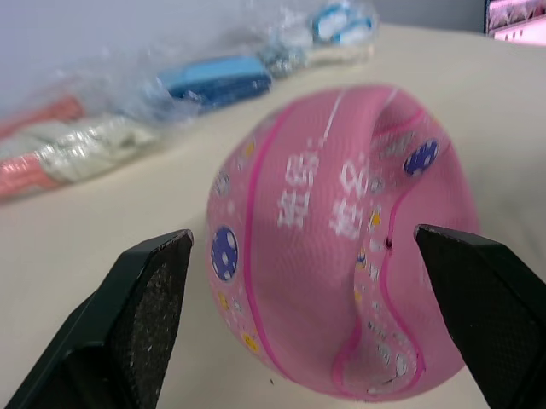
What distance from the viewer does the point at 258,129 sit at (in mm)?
133

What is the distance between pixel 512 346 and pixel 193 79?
1.694 feet

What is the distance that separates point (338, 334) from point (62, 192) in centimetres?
41.9

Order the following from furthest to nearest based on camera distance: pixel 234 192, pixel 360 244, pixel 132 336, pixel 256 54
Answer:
pixel 256 54 → pixel 234 192 → pixel 360 244 → pixel 132 336

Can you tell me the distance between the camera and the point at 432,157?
14.9 cm

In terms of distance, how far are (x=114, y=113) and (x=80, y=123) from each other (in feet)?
0.146

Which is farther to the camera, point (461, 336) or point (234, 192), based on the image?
point (234, 192)

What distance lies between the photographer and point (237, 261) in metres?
0.118

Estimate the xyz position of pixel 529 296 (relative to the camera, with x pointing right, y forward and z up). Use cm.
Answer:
(4.8, 6.2, -1.7)

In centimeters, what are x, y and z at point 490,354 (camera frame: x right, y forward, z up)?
(4.6, 7.0, -3.2)

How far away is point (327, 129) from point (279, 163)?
2.0cm

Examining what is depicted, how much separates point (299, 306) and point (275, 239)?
2.2cm

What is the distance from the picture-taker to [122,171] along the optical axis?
0.423 metres

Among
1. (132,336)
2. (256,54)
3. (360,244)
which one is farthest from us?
(256,54)

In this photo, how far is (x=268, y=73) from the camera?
1.777 ft

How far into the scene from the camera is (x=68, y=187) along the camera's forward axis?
1.357 feet

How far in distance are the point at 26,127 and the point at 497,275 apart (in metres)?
0.522

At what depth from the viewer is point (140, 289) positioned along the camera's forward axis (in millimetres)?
66

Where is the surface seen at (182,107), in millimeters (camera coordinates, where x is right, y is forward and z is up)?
(-134, 495, 144)

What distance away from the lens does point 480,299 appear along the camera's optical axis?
0.240ft

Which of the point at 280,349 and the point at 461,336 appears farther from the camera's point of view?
the point at 280,349

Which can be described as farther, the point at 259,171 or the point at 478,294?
the point at 259,171

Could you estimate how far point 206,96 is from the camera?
0.515 metres
